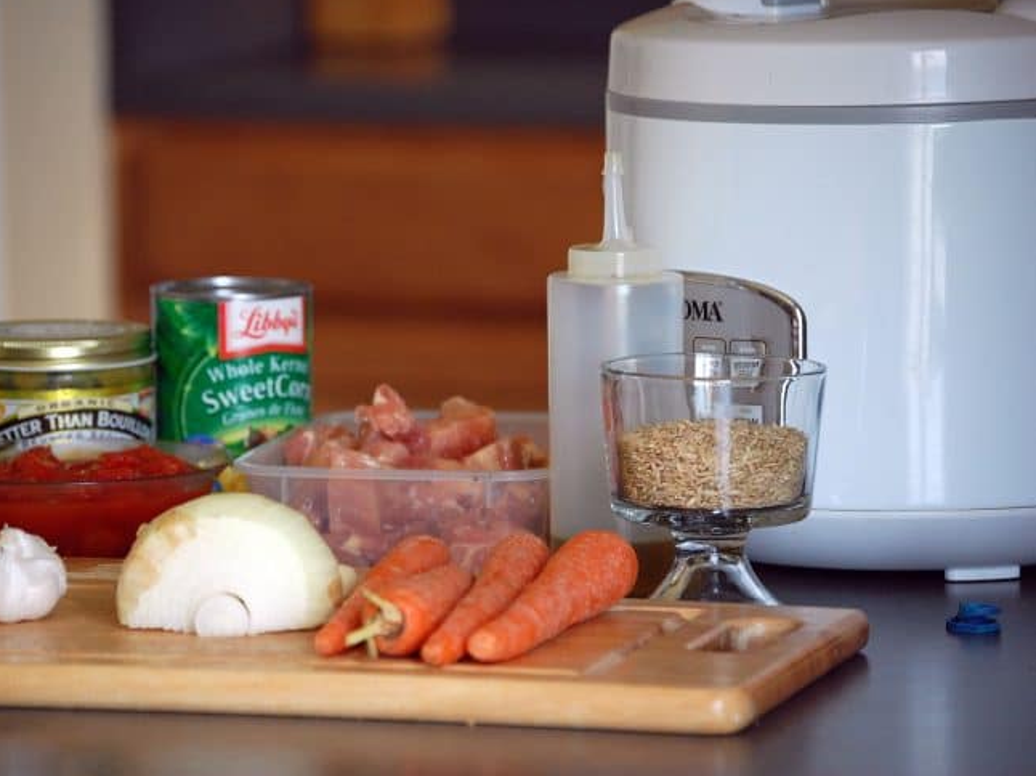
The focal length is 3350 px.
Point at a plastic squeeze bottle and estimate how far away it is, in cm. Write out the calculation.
Pixel: (598, 334)
Endpoints: (560, 542), (618, 154)
Span in the image = sqrt((618 - 560)^2 + (542 - 154)^2) = 392 px
Actual span ≈ 17.0 cm
Depth = focal length * actual span / span in the image = 3350 * 17.0 / 392 = 145.3 cm
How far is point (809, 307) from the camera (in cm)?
147.0
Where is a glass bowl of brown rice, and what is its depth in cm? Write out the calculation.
Pixel: (711, 459)
Endpoints: (708, 353), (714, 600)
Span in the image = sqrt((714 - 708)^2 + (600 - 353)^2) = 247 px
Actual span ≈ 10.1 cm
Depth = focal length * actual span / span in the image = 3350 * 10.1 / 247 = 137.0 cm
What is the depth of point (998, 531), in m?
1.48
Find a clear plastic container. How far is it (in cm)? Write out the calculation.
Pixel: (408, 496)
Endpoints: (250, 489), (549, 499)
Span in the image = sqrt((549 - 250)^2 + (499 - 489)^2) = 299 px
Actual span ≈ 13.0 cm
Depth = focal length * actual span / span in the image = 3350 * 13.0 / 299 = 145.7 cm
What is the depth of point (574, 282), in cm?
144.2
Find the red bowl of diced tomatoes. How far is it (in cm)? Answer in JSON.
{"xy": [53, 491], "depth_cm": 145.2}
